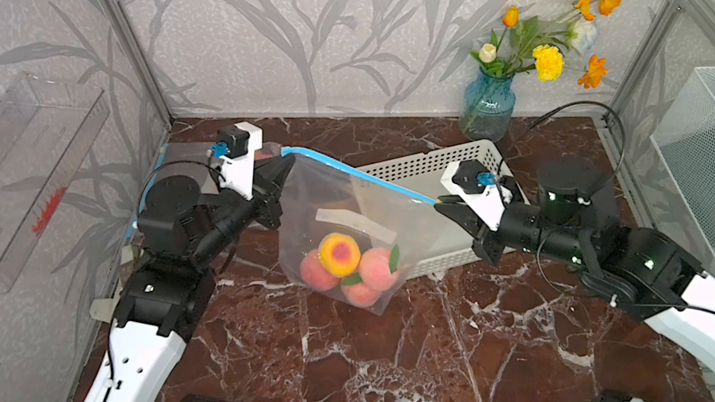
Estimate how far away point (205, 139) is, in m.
1.189
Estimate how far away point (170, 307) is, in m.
0.491
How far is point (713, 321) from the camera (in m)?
0.426
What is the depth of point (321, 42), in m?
1.109
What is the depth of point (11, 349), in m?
0.746
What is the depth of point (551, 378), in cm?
82.6
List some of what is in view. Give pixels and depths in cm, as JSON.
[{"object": "blue glass vase", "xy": [490, 102], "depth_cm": 110.9}, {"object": "orange yellow artificial flowers", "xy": [539, 48], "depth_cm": 95.0}]
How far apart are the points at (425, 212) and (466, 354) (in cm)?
36.0
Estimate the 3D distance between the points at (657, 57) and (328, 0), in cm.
77.0
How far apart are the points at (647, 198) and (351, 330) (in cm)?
77.9
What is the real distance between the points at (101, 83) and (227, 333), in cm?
59.1
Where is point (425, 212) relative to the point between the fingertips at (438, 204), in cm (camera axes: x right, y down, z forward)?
-1.7, 1.1, 0.4
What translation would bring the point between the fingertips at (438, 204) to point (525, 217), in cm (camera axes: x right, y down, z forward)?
8.7, 0.5, -10.2
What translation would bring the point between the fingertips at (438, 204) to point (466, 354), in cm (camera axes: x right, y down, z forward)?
8.2, 29.4, 20.3
